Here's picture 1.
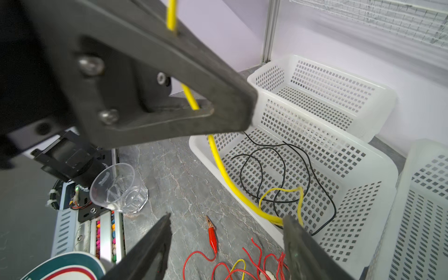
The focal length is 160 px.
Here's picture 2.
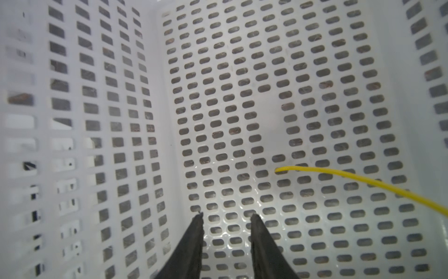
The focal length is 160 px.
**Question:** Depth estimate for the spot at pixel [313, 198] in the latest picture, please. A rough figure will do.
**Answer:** 12 centimeters.

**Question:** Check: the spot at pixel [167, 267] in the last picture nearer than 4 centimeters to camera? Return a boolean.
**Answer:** False

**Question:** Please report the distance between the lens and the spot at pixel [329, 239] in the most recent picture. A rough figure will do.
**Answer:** 12 centimeters.

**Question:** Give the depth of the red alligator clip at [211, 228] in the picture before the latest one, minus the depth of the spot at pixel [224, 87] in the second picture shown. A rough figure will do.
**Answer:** 19 centimeters.

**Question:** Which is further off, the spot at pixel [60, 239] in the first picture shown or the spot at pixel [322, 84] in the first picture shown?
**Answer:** The spot at pixel [322, 84] in the first picture shown.

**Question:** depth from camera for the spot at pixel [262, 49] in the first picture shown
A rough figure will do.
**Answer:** 79 centimeters.

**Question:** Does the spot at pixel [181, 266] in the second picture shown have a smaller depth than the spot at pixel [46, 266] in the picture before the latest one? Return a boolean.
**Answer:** True

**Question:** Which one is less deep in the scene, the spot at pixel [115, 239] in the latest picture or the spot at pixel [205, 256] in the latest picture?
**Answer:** The spot at pixel [115, 239] in the latest picture.

